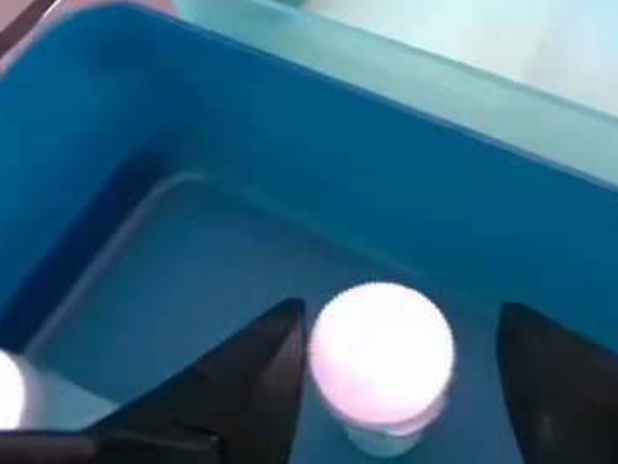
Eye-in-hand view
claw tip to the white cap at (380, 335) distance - 1 centimeter
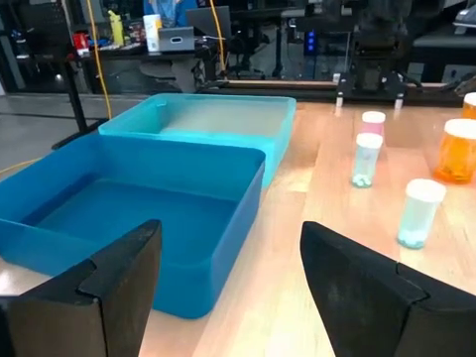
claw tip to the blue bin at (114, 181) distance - 37 centimeters
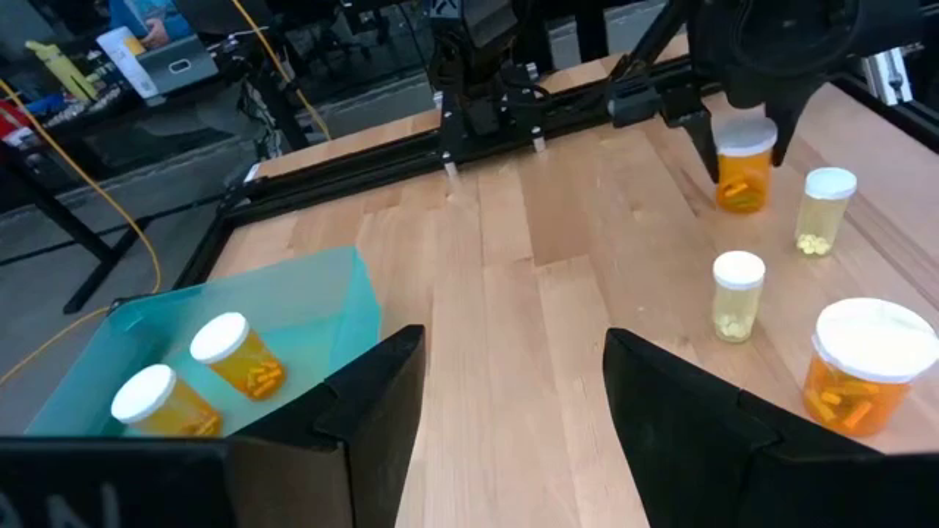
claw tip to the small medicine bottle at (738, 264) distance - 23 centimeters
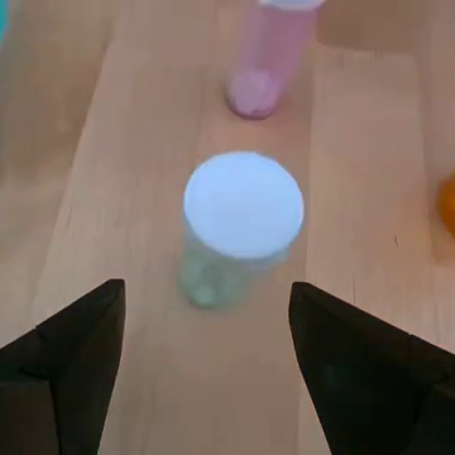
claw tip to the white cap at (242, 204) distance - 3 centimeters
